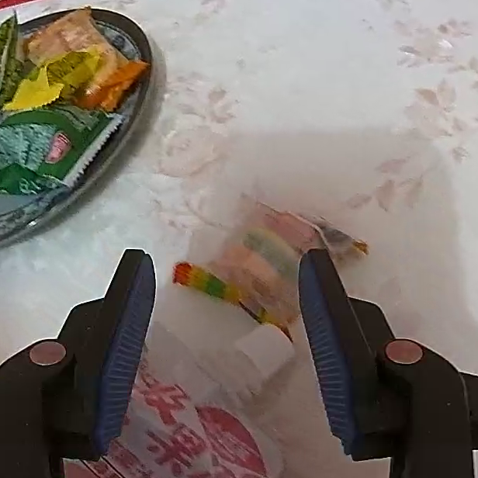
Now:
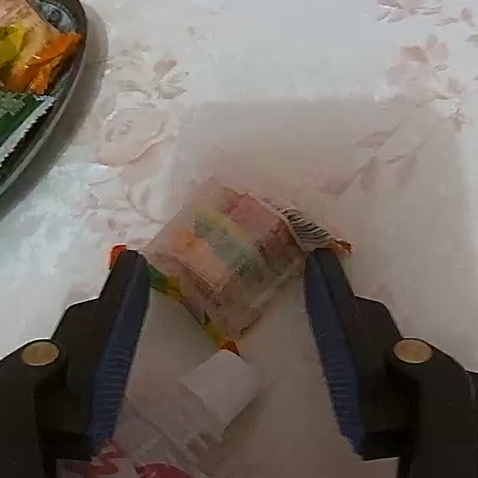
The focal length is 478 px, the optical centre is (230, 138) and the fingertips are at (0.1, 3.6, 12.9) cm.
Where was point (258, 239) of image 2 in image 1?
[297, 246]
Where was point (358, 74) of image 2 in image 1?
[380, 111]
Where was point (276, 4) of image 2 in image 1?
[314, 46]
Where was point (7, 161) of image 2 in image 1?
[87, 168]
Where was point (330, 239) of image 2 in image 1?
[349, 242]
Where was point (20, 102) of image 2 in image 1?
[94, 118]
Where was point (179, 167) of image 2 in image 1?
[231, 182]
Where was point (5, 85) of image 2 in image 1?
[80, 102]
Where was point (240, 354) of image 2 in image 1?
[285, 330]
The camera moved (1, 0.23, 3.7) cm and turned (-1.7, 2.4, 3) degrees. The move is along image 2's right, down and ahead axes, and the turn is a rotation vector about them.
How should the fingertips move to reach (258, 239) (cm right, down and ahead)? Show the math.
Match in image 1: (297, 246)
Lens distortion: too large to triangulate
Depth ≈ 12.0 cm
Right of the camera = (x - centre x) · depth / focal length = (258 - 230) · 12.0 / 478 = 0.7 cm
Down from the camera = (y - centre y) · depth / focal length = (239 - 138) · 12.0 / 478 = 2.5 cm
From the fingertips = (right, down, depth) - fingertips = (0.7, 2.5, 12.0) - (0.1, 3.6, 12.9) = (0.6, -1.1, -0.9) cm
Between the fingers? maybe
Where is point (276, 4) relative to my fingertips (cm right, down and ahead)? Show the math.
Match in image 1: (314, 46)
Lens distortion: too large to triangulate
Depth ≈ 20.2 cm
Right of the camera = (x - centre x) · depth / focal length = (276 - 230) · 20.2 / 478 = 1.9 cm
Down from the camera = (y - centre y) · depth / focal length = (4 - 138) · 20.2 / 478 = -5.7 cm
From the fingertips = (right, down, depth) - fingertips = (1.9, -5.7, 20.2) - (0.1, 3.6, 12.9) = (1.8, -9.3, 7.3) cm
Between the fingers? no
